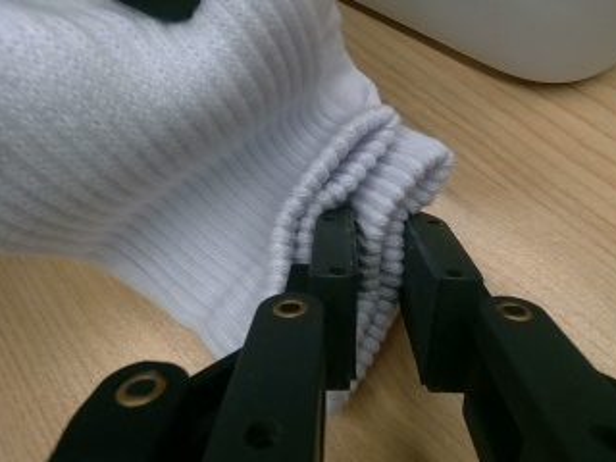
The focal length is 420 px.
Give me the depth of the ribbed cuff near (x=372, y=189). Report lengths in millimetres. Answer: approx. 97 millimeters
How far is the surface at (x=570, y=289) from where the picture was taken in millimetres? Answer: approx. 106 millimeters
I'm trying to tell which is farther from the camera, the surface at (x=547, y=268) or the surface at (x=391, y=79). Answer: the surface at (x=391, y=79)
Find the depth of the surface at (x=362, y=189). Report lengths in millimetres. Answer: approx. 98 millimeters
